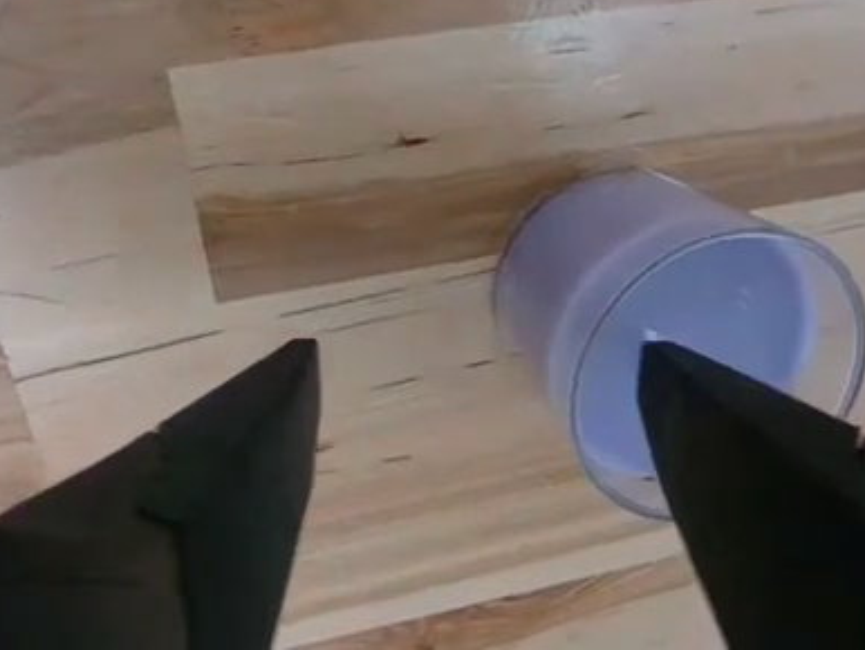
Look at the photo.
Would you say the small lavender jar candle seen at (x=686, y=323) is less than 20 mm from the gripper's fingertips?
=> no
